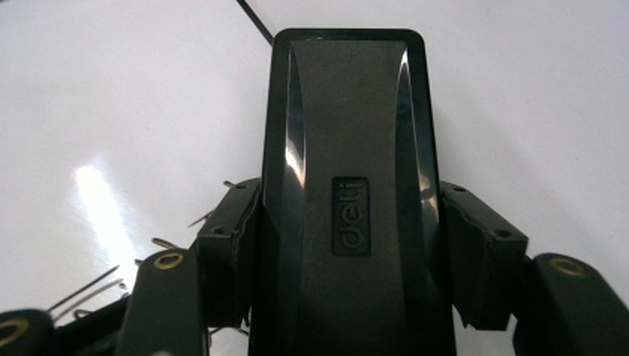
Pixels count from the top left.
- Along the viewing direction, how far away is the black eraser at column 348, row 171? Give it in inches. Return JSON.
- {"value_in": 3.1}
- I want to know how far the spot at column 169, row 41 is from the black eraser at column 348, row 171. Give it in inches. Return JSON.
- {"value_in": 4.6}
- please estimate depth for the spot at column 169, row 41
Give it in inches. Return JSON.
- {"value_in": 5.8}
